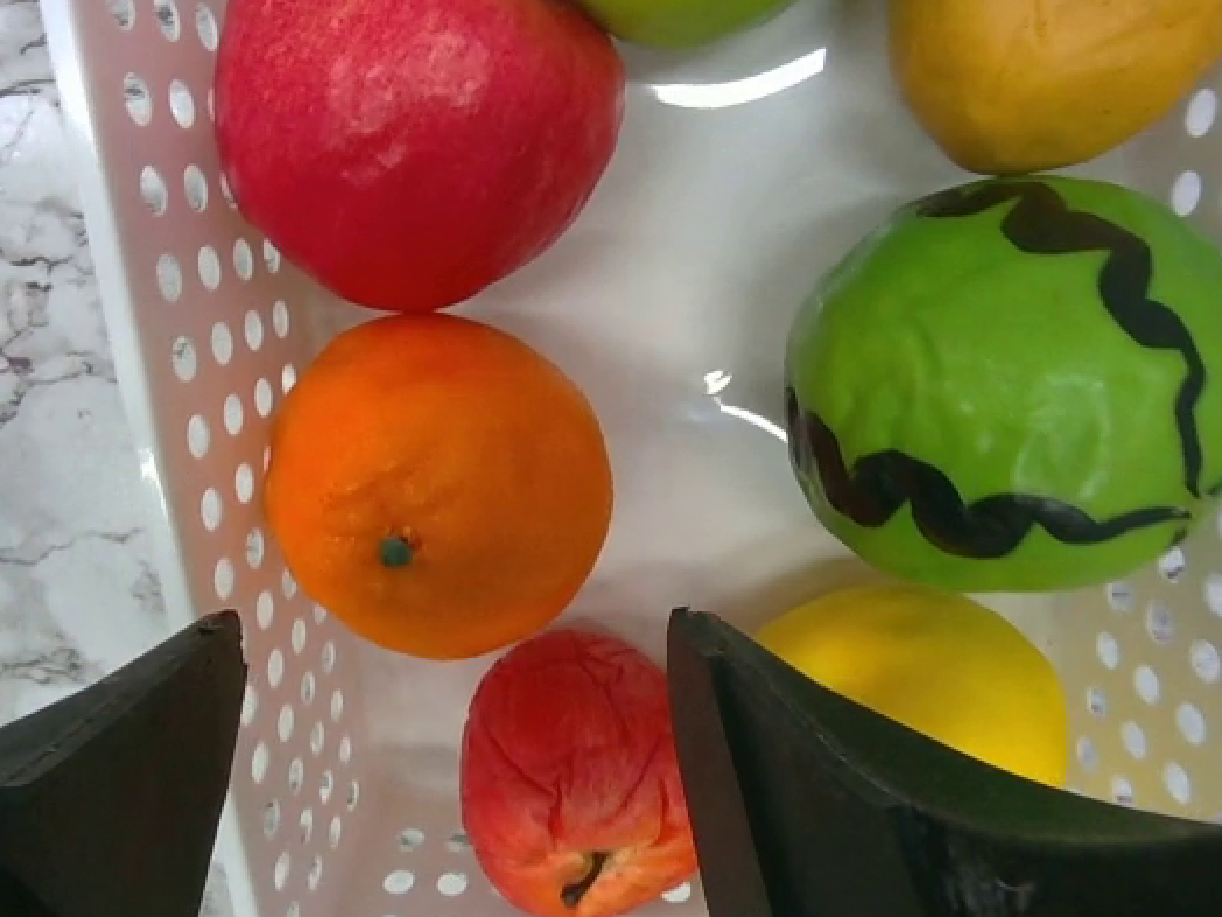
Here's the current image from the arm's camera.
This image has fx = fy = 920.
Q: If you number the objects in this photo along a horizontal line so that the yellow fruit at (936, 661) gets a larger number than the orange fruit at (437, 484), do you start counting from the right or left?
A: Left.
Q: The yellow fruit at (936, 661) is not as close as the orange fruit at (437, 484) to which side edge of the photo, right or left?
A: Left.
Q: In top-left-origin pixel coordinates, is the y of the orange fruit at (437, 484) minus the y of the yellow fruit at (936, 661) negative or positive?
A: Negative.
